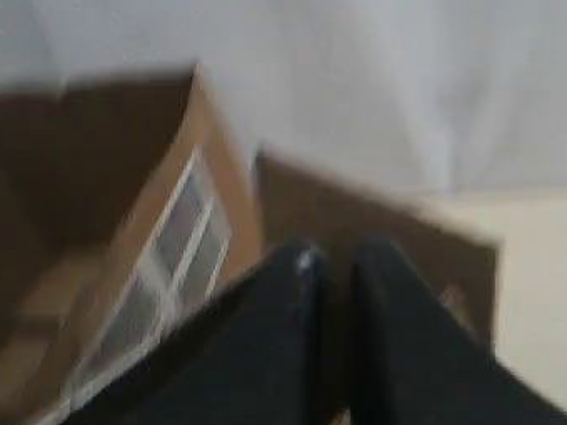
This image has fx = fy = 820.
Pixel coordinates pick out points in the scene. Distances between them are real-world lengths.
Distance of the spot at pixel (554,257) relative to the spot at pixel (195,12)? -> 321mm
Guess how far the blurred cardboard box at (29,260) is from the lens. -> 692mm
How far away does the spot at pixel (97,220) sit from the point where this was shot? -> 708mm
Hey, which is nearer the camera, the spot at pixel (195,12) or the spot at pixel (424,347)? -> the spot at pixel (424,347)
